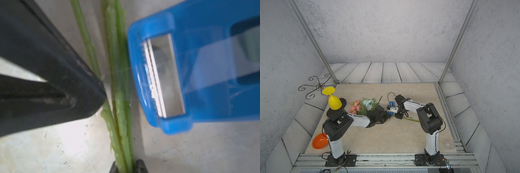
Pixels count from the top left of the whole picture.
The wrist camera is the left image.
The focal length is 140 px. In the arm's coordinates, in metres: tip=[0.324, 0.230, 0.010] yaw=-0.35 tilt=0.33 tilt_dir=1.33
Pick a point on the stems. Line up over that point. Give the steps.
Stems: pixel (112, 26)
Where the gripper would land: (130, 159)
Error right in the image ~ -0.011 m
Error up in the image ~ 0.082 m
Image right, in the arm's axes = (cos(yaw), sin(yaw)) = (cos(-0.35), sin(-0.35)) = (0.939, -0.343)
Image up, in the arm's axes = (-sin(yaw), cos(yaw)) = (0.343, 0.939)
Move = error right * image right + error up * image up = -0.011 * (0.939, -0.343) + 0.082 * (0.343, 0.939) = (0.018, 0.081) m
Goal = tip + move = (0.324, 0.230) + (0.018, 0.081) = (0.342, 0.311) m
Distance to move = sqrt(0.018**2 + 0.081**2) = 0.083 m
Lined up before the move (within 0.02 m)? 0.083 >= 0.02, so no
